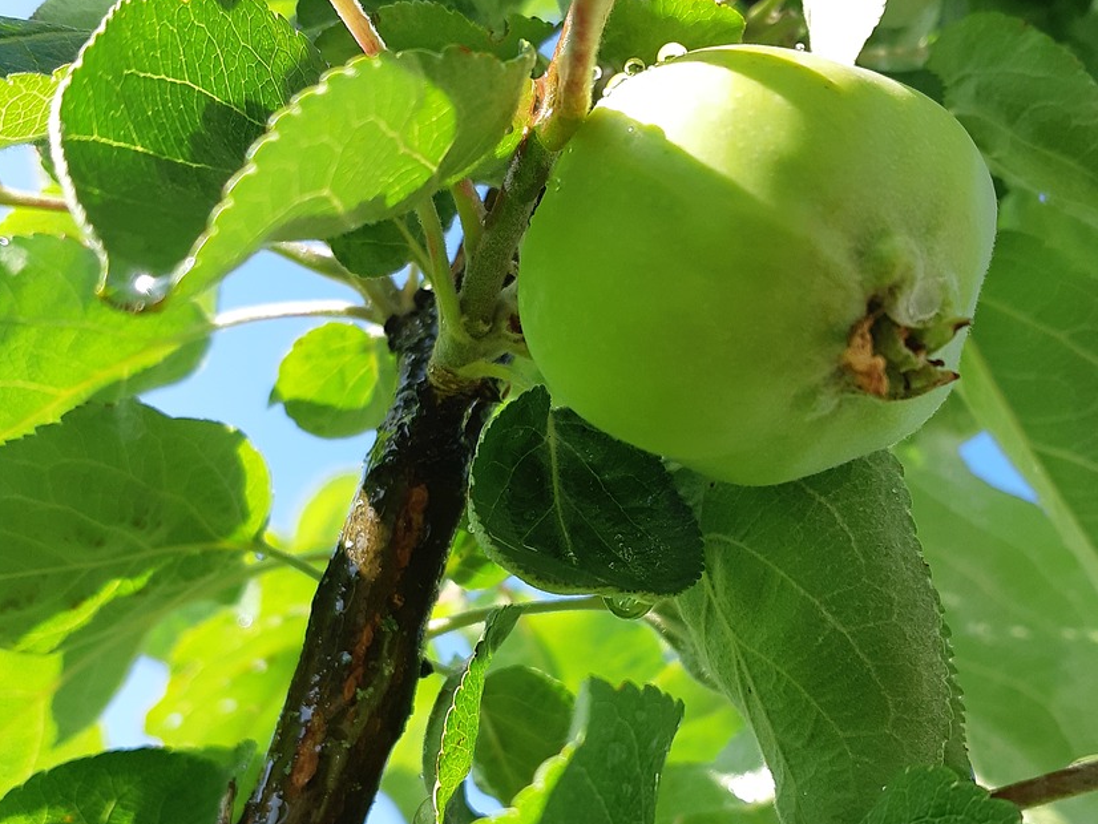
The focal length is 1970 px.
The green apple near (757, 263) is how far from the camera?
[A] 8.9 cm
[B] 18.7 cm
B
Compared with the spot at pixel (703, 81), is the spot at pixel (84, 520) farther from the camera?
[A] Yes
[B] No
A
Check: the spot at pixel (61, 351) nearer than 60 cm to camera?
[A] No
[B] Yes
B
